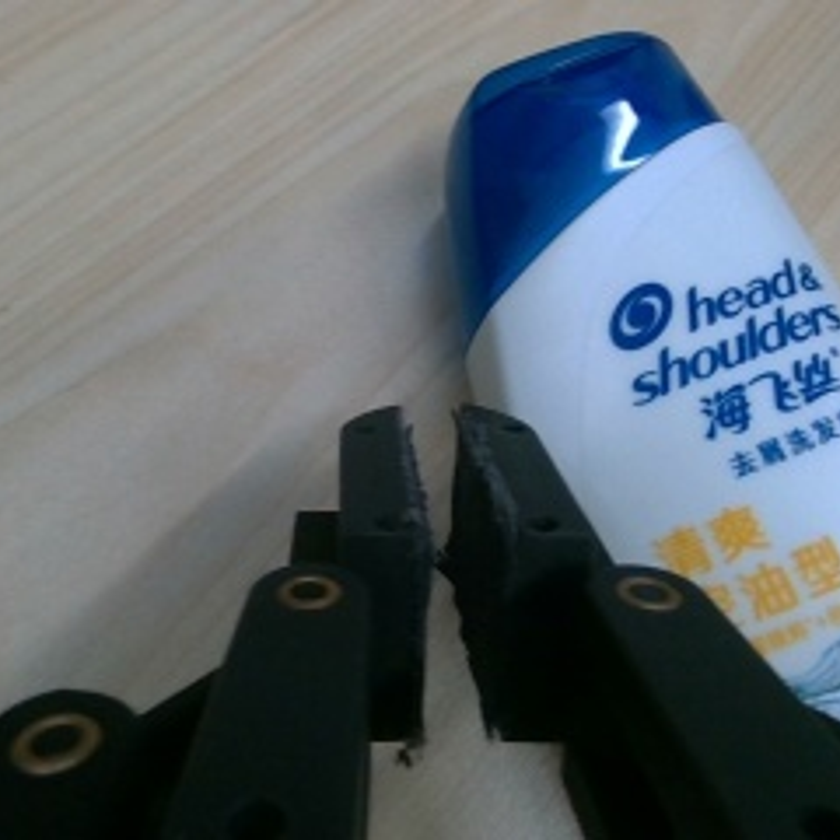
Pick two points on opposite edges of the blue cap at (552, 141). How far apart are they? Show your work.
Physical span ≈ 4.3 cm
Endpoints: (453, 227), (662, 47)
Span in pixels = √((662 - 453)² + (227 - 47)²) = 276 px
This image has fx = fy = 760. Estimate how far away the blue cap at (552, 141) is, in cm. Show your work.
Distance from the camera = focal length × physical span / span in pixels = 760 × 4.3 / 276 = 11.8 cm
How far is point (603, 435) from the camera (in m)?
0.10
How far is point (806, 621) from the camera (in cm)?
9.1
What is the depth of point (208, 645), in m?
0.12
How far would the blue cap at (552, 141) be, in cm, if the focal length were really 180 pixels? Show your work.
Distance from the camera = focal length × physical span / span in pixels = 180 × 4.3 / 276 = 2.8 cm
